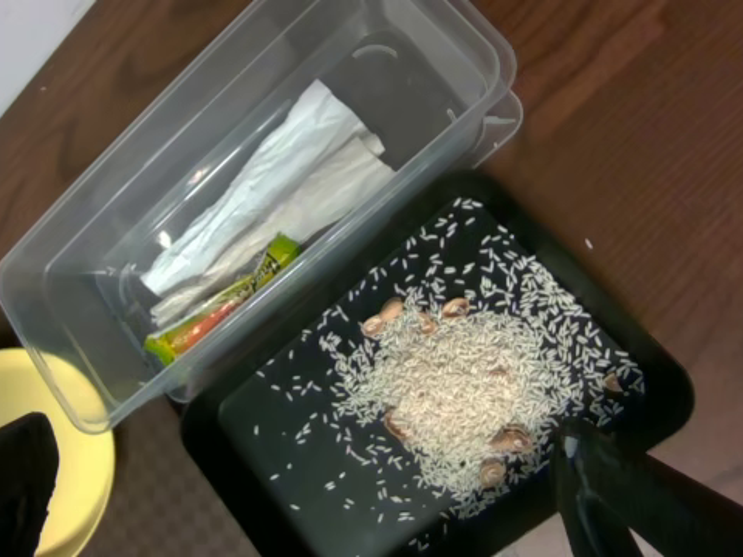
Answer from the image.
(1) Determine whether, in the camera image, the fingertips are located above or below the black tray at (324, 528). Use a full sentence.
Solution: In the camera image, the fingertips are above the black tray at (324, 528).
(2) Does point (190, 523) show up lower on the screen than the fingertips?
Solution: Yes.
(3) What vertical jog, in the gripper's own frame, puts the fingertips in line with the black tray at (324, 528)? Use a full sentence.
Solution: In the tool frame, the up-or-down offset from the tool line to the black tray at (324, 528) is 23.9 cm down.
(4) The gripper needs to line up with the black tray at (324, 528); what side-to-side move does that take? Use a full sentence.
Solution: The side-to-side move that centers the gripper on the black tray at (324, 528) is 1.8 cm to the right.
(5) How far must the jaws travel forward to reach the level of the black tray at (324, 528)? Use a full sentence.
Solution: Along where the gripper points, the separation between its tips and the black tray at (324, 528) is 17.7 cm.
